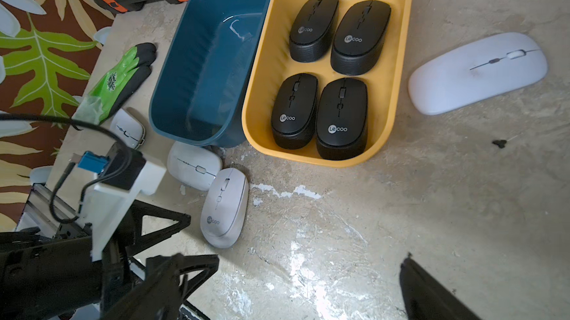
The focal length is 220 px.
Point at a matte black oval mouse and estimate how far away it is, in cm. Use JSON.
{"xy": [342, 113], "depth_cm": 24.7}
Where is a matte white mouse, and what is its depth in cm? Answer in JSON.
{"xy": [497, 64], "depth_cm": 20.8}
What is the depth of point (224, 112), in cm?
35.7
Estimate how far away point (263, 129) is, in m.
0.282
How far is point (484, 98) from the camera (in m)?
0.211
